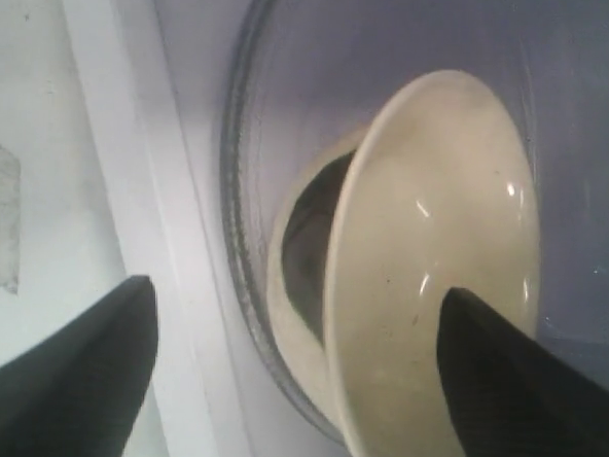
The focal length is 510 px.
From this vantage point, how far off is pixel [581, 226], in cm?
About 34.1 cm from the camera.
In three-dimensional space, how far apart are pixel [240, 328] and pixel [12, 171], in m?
Estimated: 0.095 m.
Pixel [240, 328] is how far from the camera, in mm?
Around 195 mm.
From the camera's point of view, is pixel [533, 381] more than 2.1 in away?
yes
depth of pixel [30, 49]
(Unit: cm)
Its depth is about 17.5 cm.
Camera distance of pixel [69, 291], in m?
Approximately 0.177 m.
